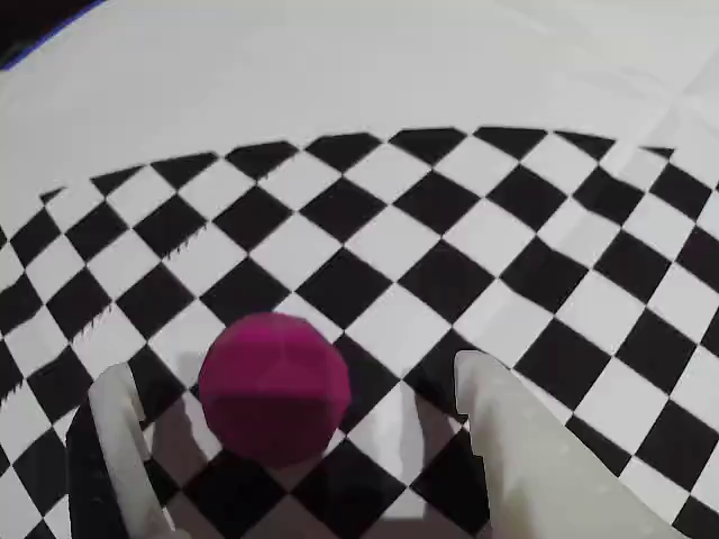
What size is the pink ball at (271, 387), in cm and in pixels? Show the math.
Physical size ≈ 3.2 cm
Edge pixels: (207, 356), (339, 421)
Size in pixels = √((339 - 207)² + (421 - 356)²) = 147 px
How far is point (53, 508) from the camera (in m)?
0.127
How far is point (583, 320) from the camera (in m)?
0.162
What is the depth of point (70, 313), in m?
0.165
